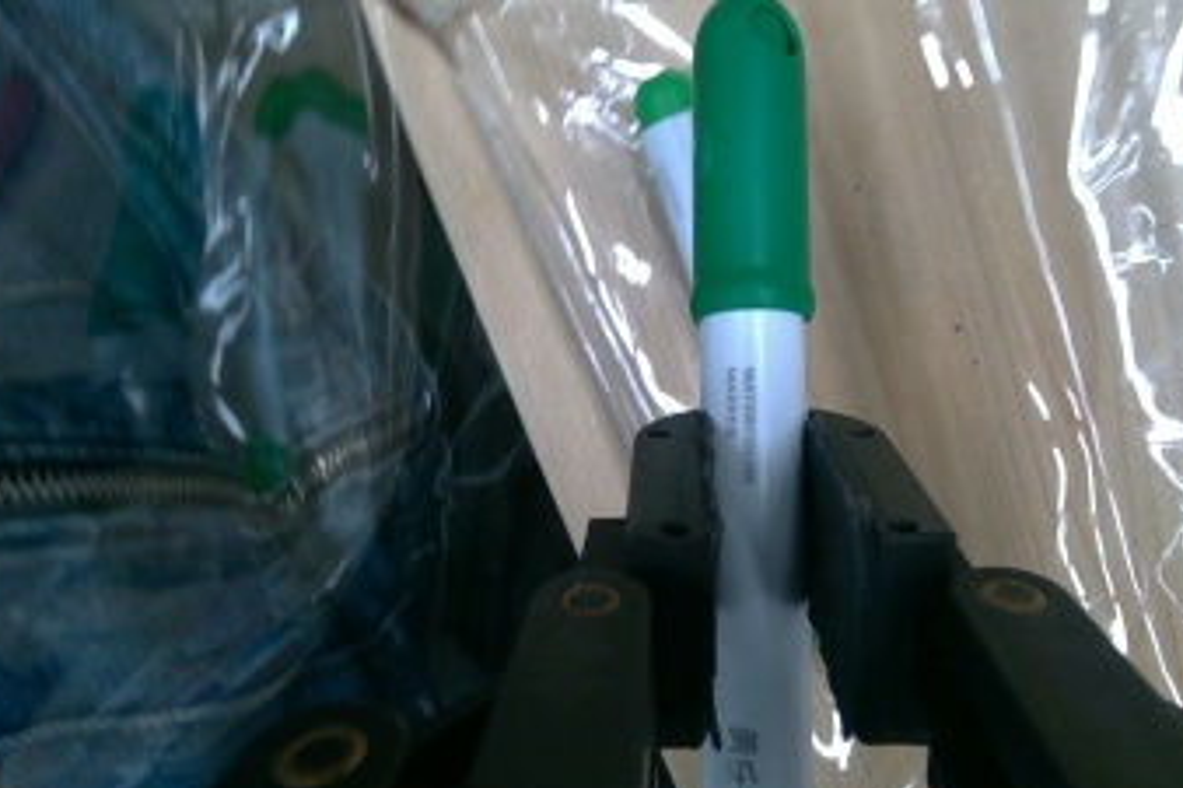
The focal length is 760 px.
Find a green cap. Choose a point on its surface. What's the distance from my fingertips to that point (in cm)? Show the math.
Where the fingertips would meet: at (748, 464), depth ~ 11.2 cm
Green cap: at (754, 211), depth ~ 11.0 cm
Forward = object depth - fingertip depth = 11.0 - 11.2 = -0.2 cm
Right of the fingertips ~ 0.1 cm
Down from the fingertips ~ -3.7 cm
Total distance = sqrt(forward**2 + right**2 + down**2) = sqrt((-0.2)**2 + 0.1**2 + (-3.7)**2) = 3.7 cm
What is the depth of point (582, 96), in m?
0.161
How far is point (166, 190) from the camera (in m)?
0.197
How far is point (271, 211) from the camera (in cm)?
19.1
